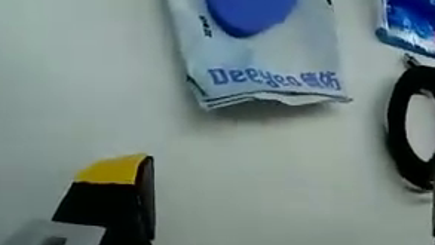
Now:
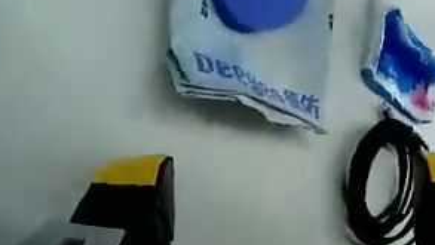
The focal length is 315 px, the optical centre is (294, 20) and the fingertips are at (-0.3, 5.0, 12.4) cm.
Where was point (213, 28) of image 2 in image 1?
[219, 44]
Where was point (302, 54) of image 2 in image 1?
[309, 37]
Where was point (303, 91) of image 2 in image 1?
[319, 69]
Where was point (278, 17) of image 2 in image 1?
[277, 12]
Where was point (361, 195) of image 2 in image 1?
[404, 144]
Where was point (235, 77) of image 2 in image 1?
[248, 79]
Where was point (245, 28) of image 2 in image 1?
[249, 33]
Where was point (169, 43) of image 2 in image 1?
[186, 71]
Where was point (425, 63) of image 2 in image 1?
out of view
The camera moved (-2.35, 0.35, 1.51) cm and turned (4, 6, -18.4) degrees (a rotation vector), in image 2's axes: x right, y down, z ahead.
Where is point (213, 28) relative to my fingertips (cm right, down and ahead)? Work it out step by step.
In image 1: (219, 44)
Lens distortion: small
Without the rotation = (219, 44) rotated by (-4, -6, 18.4) degrees = (176, 36)
Shift in x = 176 - 213 = -37 px
Pixels from centre = 176 - 294 = -118 px
Depth = (focal length · move right - pixels from centre · move ahead) / shift = (315 · (-2.35) - (-118) · 1.51) / (-37) = (-740.25 - (-178.18)) / (-37) = -562.07 / (-37) = 15.2 cm
Right of the camera = (x - centre x) · depth / focal length = (213 - 294) · 15.2 / 315 = -3.9 cm
Down from the camera = (y - centre y) · depth / focal length = (28 - 20) · 15.2 / 315 = 0.4 cm
From the fingertips = (right, down, depth) - fingertips = (-3.9, 0.4, 15.2) - (-0.3, 5.0, 12.4) = (-3.6, -4.6, 2.8) cm
If I closed now, would that point be between the fingertips? no
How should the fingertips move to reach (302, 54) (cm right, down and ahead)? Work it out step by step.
In image 1: (309, 37)
Lens distortion: small
Without the rotation = (309, 37) rotated by (-4, -6, 18.4) degrees = (267, 57)
Shift in x = 267 - 302 = -35 px
Pixels from centre = 267 - 294 = -27 px
Depth = (focal length · move right - pixels from centre · move ahead) / shift = (315 · (-2.35) - (-27) · 1.51) / (-35) = (-740.25 - (-40.77)) / (-35) = -699.48 / (-35) = 20.0 cm
Right of the camera = (x - centre x) · depth / focal length = (302 - 294) · 20.0 / 315 = 0.5 cm
Down from the camera = (y - centre y) · depth / focal length = (54 - 20) · 20.0 / 315 = 2.2 cm
From the fingertips = (right, down, depth) - fingertips = (0.5, 2.2, 20.0) - (-0.3, 5.0, 12.4) = (0.8, -2.8, 7.6) cm
If I closed now, would that point be between the fingertips? no
